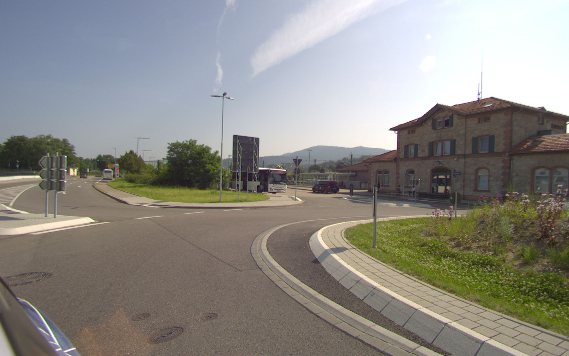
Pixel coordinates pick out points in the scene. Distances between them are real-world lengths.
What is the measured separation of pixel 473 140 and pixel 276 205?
22097 millimetres

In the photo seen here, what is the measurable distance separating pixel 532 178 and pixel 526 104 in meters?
11.2

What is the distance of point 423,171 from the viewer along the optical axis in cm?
3538

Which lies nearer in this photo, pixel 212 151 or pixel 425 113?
pixel 425 113

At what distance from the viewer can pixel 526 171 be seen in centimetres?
2593

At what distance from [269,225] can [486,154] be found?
27.4m

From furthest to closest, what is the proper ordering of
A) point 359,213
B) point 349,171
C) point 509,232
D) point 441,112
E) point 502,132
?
point 349,171 → point 441,112 → point 502,132 → point 359,213 → point 509,232

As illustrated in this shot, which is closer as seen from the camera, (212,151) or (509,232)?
(509,232)

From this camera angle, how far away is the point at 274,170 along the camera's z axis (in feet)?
114

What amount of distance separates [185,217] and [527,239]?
42.7 feet

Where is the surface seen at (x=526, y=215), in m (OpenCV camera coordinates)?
(5.83, 0.89, 7.01)

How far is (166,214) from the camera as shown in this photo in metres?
15.9

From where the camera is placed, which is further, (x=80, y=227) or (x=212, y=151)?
(x=212, y=151)

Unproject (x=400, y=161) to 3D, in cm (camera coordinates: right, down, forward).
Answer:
(1593, -196, 3903)

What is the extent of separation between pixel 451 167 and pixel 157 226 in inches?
1236

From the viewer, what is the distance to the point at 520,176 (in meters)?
26.3

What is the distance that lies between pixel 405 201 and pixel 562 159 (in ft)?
39.7

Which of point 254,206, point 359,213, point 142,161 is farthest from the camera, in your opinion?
point 142,161

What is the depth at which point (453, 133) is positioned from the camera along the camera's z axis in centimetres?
3196

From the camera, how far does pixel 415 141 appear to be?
1450 inches

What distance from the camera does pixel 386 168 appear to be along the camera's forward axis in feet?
137

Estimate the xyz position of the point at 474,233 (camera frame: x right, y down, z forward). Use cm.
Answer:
(437, 123, 666)

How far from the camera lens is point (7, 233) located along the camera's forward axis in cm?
865
